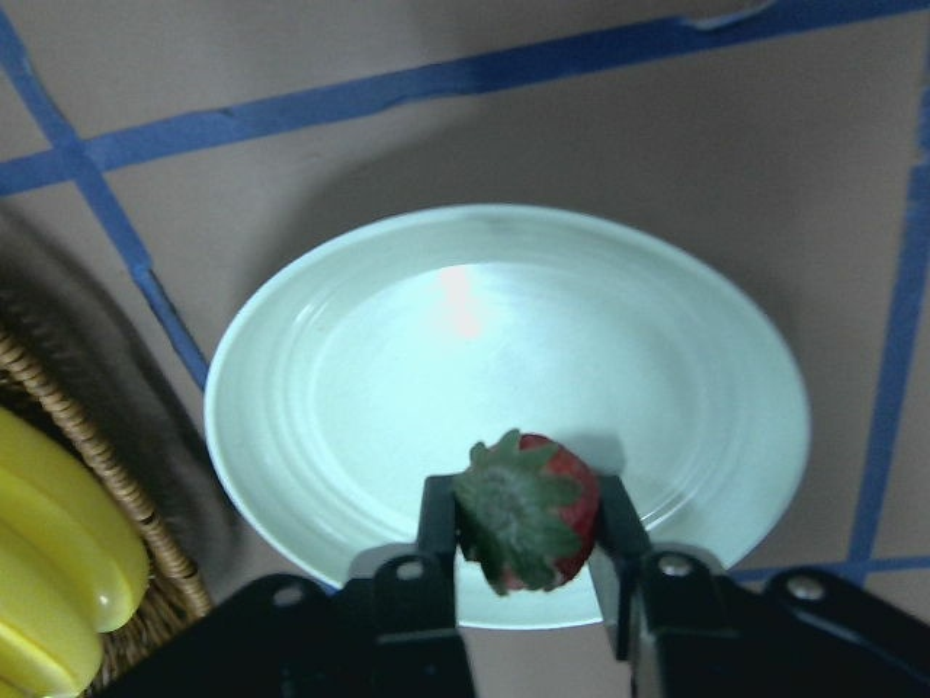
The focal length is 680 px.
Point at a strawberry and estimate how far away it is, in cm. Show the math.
Pixel: (528, 495)
Edge pixels: (517, 430), (541, 587)
Apparent span = √((541 − 517)² + (587 − 430)²) = 159 px
Physical span ≈ 3.4 cm
Depth = focal length × physical span ÷ apparent span = 680 × 3.4 ÷ 159 = 14.5 cm
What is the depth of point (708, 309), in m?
0.20
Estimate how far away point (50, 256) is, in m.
0.22
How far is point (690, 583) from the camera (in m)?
0.10
